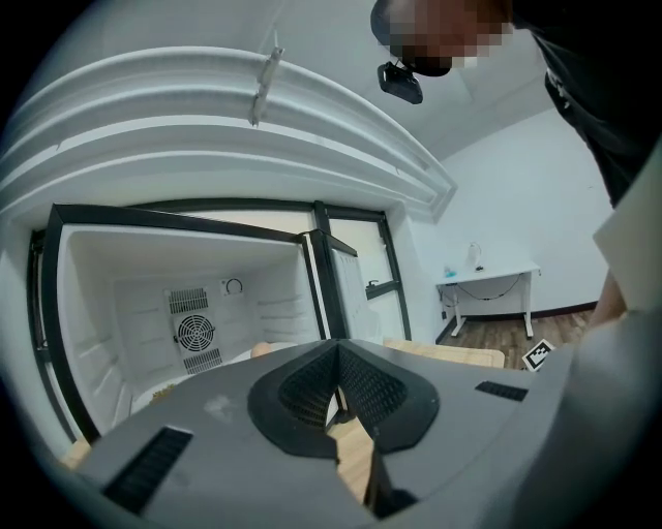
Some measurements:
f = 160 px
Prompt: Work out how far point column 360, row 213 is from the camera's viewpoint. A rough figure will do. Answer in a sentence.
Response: I'd estimate 63 in.

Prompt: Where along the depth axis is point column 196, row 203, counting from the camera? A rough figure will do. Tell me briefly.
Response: Roughly 31 in.

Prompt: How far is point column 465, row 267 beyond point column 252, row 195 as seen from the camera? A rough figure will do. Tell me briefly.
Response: 37 in, approximately.

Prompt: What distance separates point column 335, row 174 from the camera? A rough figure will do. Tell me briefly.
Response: Roughly 44 in.

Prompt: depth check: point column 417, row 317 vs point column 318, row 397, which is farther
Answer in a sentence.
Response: Point column 417, row 317 is further.

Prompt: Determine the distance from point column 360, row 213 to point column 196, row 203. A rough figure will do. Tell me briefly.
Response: About 57 in.

